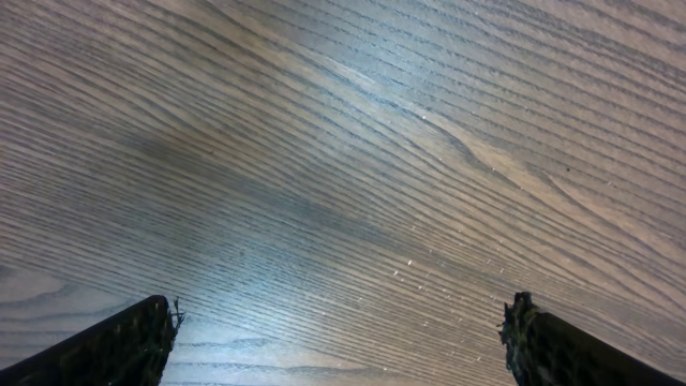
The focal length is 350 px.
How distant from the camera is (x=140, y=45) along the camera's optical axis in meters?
0.160

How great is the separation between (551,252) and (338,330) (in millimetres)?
151

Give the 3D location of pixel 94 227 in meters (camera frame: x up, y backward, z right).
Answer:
(-0.018, -0.180, -0.130)

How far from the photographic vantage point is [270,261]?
201mm

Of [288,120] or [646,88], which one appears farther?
[646,88]

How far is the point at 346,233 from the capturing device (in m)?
0.203

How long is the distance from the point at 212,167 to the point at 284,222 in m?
0.048

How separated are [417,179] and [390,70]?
0.204 ft

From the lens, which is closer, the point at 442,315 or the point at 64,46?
the point at 64,46

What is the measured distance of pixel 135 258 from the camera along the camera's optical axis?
0.187 metres

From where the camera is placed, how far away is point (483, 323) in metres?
0.239

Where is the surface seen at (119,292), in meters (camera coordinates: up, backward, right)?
(-0.055, -0.191, -0.125)

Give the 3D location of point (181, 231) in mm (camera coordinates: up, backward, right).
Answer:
(-20, -187, -88)

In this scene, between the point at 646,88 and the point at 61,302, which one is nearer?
the point at 61,302

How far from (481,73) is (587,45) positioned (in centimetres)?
6.6

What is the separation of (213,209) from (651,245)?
0.964ft

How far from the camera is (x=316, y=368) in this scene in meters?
0.227

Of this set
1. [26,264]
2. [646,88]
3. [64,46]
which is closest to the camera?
[64,46]

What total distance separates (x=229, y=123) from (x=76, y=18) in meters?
0.078

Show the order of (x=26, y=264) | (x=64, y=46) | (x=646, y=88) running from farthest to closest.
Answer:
(x=646, y=88), (x=26, y=264), (x=64, y=46)

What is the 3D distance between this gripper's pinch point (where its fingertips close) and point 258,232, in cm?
11.0

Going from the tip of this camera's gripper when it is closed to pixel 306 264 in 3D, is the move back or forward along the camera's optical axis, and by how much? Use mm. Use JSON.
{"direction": "forward", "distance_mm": 109}

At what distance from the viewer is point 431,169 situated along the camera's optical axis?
0.658ft

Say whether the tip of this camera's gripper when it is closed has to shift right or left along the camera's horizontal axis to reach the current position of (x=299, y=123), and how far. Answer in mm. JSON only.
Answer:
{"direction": "left", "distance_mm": 22}

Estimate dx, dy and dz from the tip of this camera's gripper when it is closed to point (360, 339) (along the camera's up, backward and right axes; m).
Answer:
(-0.061, -0.131, 0.012)

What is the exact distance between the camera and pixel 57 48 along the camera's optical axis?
0.155m

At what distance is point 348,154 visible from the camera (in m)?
0.190
